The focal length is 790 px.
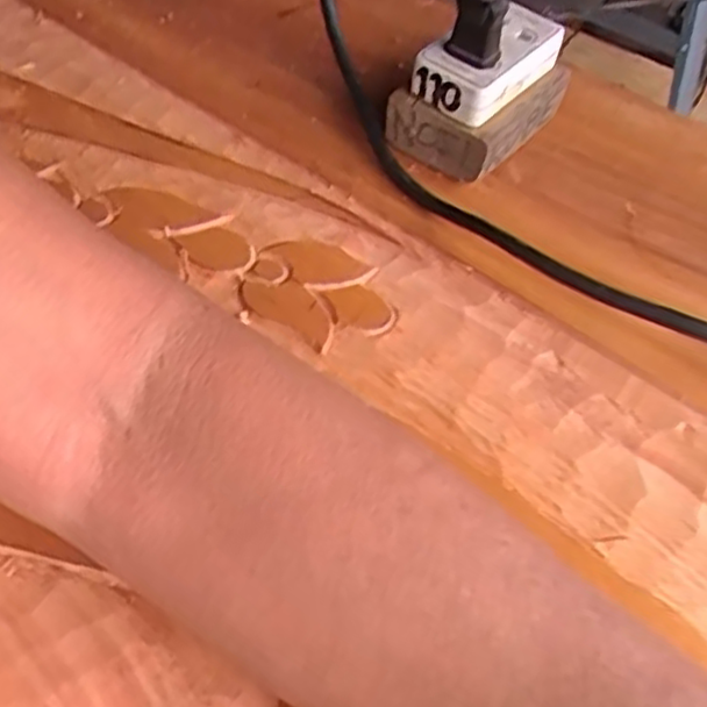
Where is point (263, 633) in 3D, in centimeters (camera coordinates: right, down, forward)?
(-2.5, 7.7, 21.7)

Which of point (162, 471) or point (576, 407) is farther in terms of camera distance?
point (576, 407)

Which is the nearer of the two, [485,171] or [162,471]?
[162,471]

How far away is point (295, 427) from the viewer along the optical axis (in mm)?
220

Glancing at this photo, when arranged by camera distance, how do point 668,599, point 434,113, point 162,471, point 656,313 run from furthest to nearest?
point 434,113 → point 656,313 → point 668,599 → point 162,471

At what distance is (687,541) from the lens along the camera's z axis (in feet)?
0.957

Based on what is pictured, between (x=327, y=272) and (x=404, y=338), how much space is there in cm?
4.8

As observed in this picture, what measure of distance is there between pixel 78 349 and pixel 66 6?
336mm

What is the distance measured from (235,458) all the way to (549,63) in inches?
11.05

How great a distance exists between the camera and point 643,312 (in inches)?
12.74

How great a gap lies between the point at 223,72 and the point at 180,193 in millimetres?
94

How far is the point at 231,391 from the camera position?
22.2 centimetres

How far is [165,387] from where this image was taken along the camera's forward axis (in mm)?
225

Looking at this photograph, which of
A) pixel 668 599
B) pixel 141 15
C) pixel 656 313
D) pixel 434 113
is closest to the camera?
pixel 668 599

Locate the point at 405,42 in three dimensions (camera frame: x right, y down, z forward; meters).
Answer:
(0.030, -0.182, 0.454)

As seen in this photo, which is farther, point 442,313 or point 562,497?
point 442,313

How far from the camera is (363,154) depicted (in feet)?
1.320

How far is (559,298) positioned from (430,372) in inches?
2.67

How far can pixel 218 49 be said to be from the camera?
0.448 metres

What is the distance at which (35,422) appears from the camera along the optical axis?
217mm

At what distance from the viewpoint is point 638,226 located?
383mm

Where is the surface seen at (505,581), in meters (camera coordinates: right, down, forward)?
(0.040, 0.061, 0.211)

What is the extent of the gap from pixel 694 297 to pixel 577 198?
0.077 metres
